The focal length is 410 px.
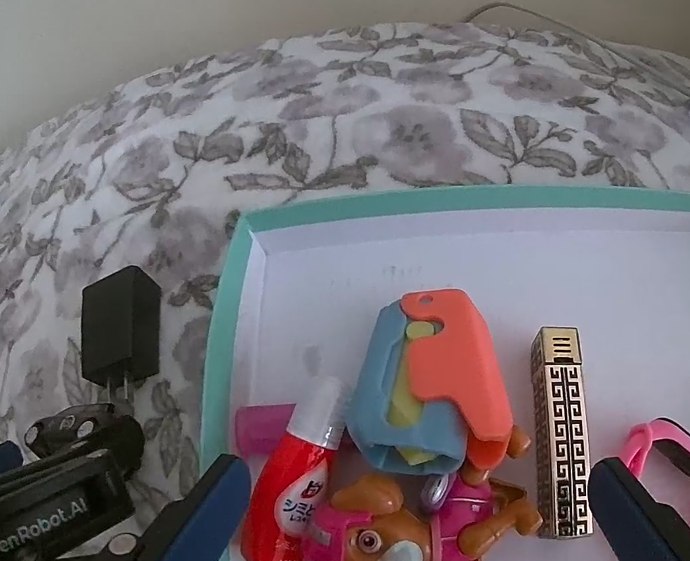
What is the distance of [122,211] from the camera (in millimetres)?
264

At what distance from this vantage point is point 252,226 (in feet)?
0.638

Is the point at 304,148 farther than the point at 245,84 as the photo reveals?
No

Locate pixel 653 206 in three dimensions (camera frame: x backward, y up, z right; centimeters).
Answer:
(-16.7, 4.5, 15.7)

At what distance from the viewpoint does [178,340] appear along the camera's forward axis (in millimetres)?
199

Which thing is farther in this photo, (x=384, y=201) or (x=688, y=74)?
(x=688, y=74)

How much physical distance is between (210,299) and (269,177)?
0.088 metres

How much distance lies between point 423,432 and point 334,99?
25.2cm

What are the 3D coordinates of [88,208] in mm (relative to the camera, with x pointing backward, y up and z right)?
(-276, 63, -206)

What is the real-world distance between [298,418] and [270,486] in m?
0.026

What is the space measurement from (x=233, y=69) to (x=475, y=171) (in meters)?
0.271

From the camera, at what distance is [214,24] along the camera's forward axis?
1.289ft

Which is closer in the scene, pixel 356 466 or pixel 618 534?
pixel 618 534

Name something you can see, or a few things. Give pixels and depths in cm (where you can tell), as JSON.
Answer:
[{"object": "pink watch", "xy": [687, 467], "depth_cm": 10.4}, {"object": "red tube", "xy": [289, 507], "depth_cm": 12.0}, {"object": "car", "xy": [77, 431]}, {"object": "adapter", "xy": [120, 328], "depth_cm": 17.9}, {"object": "orange-blue toy", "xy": [428, 381], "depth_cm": 12.5}, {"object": "teal-rimmed white tray", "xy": [223, 335], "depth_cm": 16.5}]

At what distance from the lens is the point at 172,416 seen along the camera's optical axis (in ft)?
0.582

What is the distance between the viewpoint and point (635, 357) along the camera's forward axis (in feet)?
0.479

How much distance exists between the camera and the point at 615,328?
6.12 inches

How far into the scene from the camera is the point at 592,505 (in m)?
0.082
